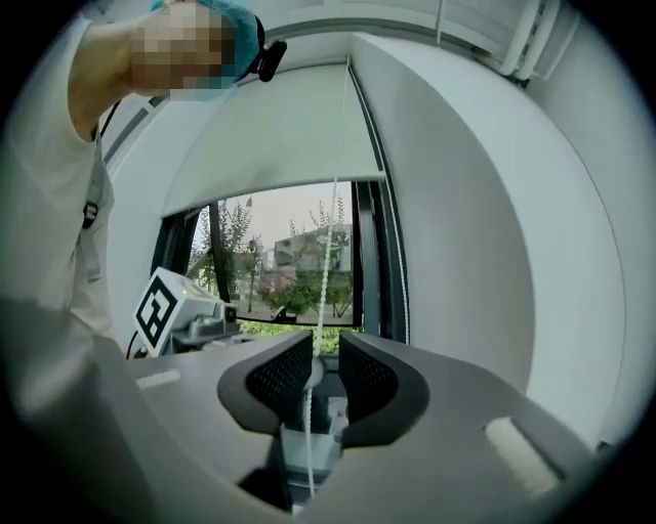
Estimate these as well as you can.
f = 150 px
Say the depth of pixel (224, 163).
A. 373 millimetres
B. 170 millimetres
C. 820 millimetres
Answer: A
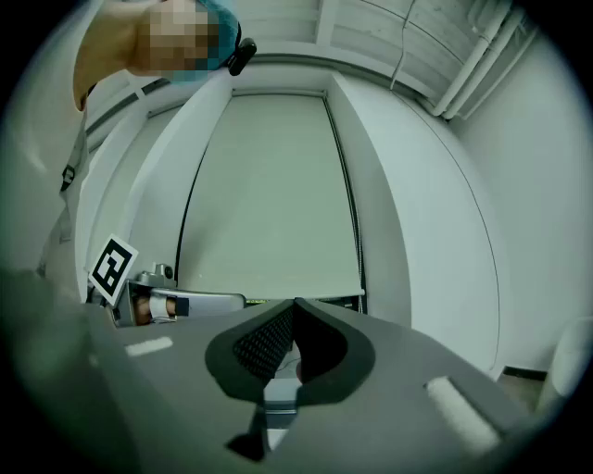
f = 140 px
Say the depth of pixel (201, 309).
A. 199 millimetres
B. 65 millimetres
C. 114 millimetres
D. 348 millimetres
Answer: C
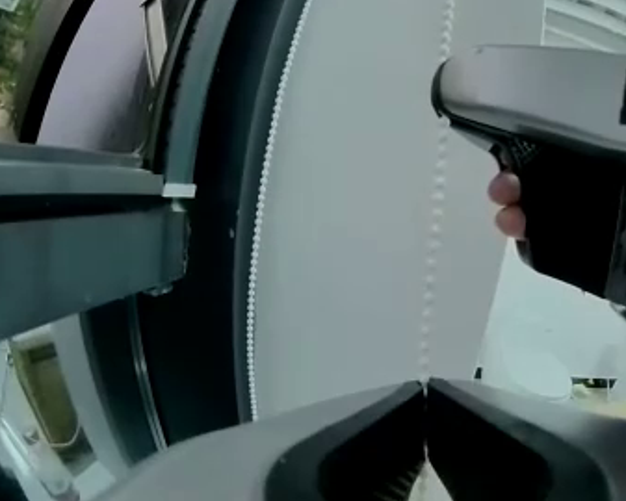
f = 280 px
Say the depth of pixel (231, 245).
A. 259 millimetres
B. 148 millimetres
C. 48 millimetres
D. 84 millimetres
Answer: A
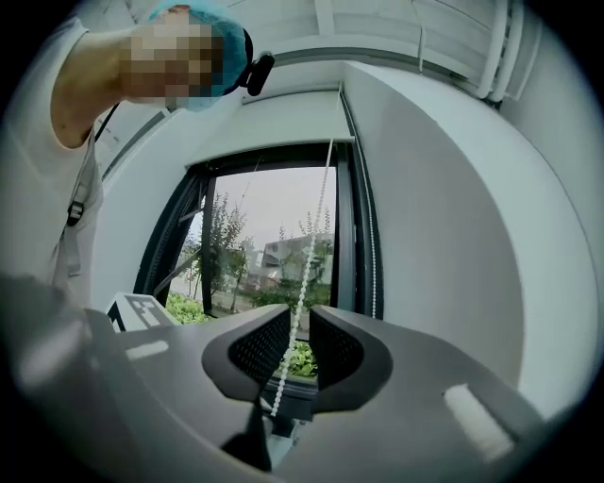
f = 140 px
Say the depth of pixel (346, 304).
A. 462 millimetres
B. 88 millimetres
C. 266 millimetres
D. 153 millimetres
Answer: C
